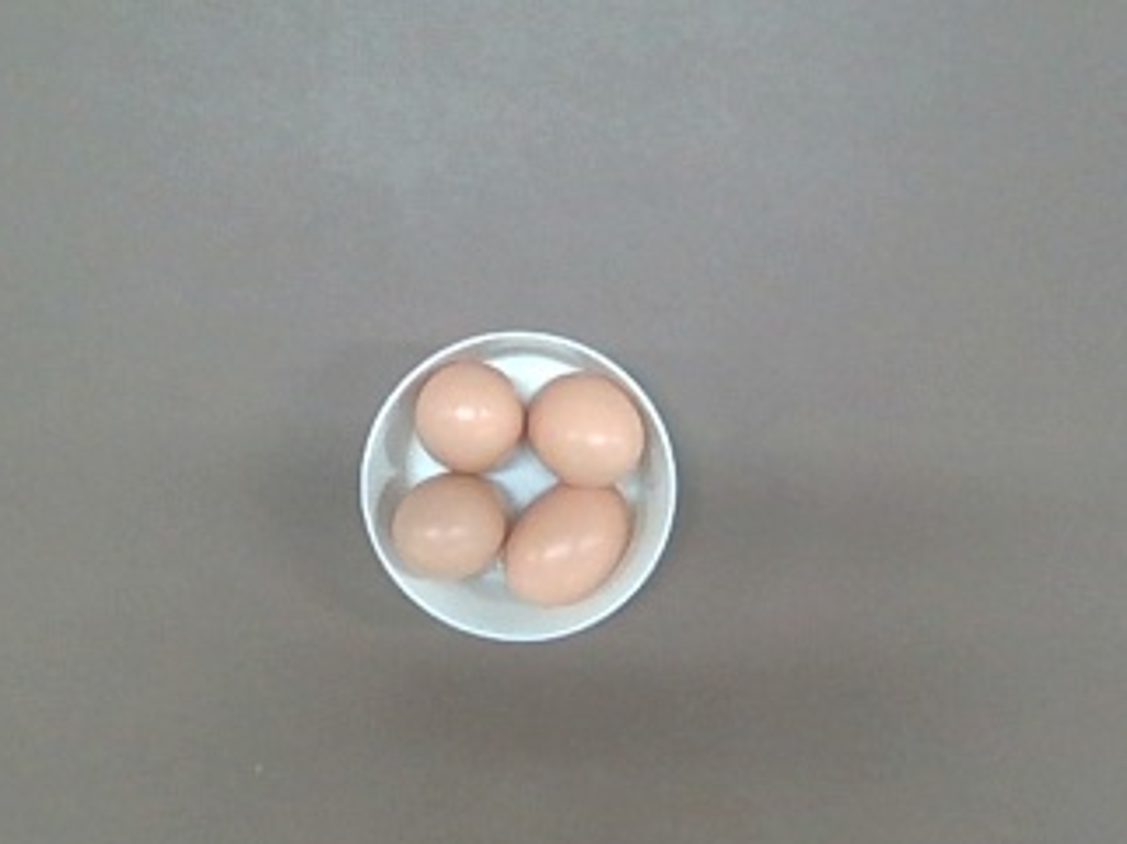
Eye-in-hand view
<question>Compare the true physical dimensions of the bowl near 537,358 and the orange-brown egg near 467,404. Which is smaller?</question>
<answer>orange-brown egg</answer>
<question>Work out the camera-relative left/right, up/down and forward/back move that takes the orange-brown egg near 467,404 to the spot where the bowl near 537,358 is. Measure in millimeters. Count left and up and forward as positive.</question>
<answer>(-25, 19, 36)</answer>
